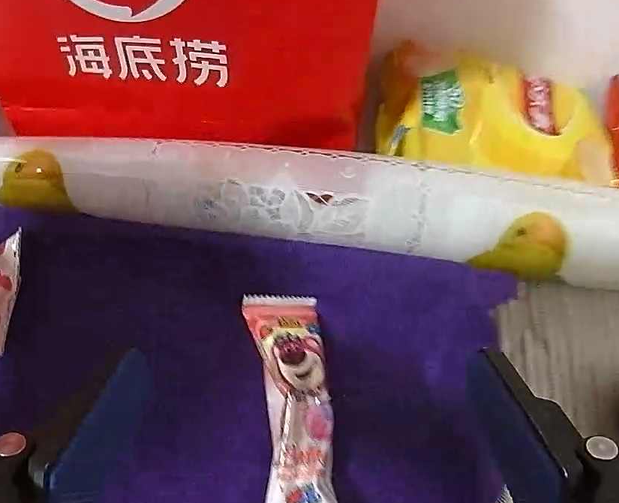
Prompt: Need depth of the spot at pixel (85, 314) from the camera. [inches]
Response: 8.6 in.

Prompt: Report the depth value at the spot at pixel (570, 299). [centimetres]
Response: 25.3 cm.

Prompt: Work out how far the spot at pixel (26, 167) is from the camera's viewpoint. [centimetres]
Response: 19.7 cm.

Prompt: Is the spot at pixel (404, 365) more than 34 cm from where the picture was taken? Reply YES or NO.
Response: NO.

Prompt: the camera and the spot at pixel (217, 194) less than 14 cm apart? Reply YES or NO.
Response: NO.

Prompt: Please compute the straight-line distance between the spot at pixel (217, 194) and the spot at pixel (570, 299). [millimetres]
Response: 217 mm.

